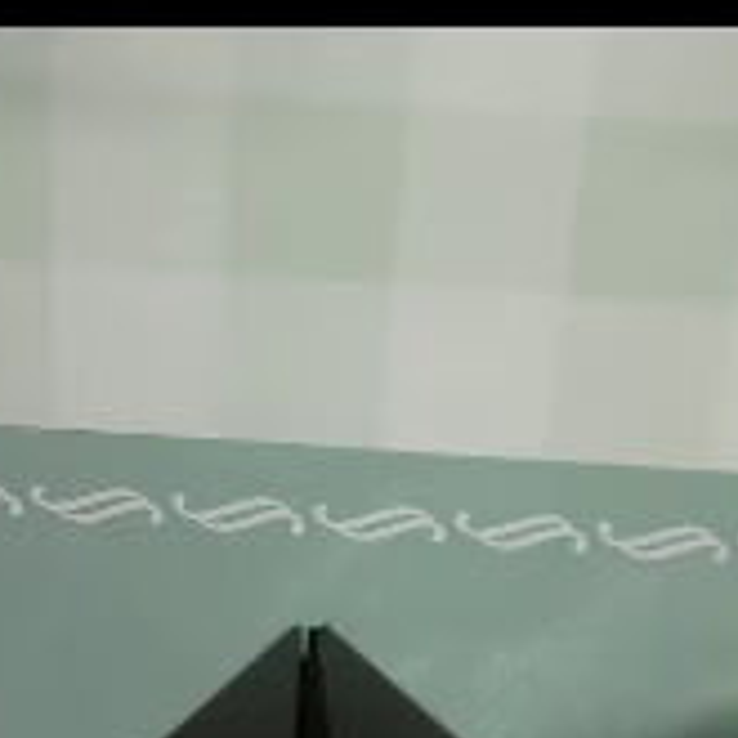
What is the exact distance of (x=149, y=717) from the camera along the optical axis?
0.276m

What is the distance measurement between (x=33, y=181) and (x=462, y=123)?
4.11 inches

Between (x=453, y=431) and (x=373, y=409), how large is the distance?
0.022 metres

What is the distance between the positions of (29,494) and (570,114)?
16.6 centimetres

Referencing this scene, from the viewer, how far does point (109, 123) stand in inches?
9.75

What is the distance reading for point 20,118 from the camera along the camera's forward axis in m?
0.246

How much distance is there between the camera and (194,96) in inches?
9.75

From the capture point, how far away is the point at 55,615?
0.890ft

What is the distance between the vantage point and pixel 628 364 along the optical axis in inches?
10.59

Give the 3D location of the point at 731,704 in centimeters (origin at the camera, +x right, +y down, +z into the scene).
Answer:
(10.1, 9.4, 28.8)

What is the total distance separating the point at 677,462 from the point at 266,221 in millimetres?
124

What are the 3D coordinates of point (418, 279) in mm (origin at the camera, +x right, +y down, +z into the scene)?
(12, -22, 260)

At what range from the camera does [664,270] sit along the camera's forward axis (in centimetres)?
26.4

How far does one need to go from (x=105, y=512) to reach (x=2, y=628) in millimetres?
45

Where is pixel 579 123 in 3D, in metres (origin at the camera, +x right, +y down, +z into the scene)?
(0.050, -0.058, 0.254)

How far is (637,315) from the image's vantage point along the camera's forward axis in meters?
0.266

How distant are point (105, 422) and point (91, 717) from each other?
0.282 feet

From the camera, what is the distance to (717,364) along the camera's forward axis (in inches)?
10.65
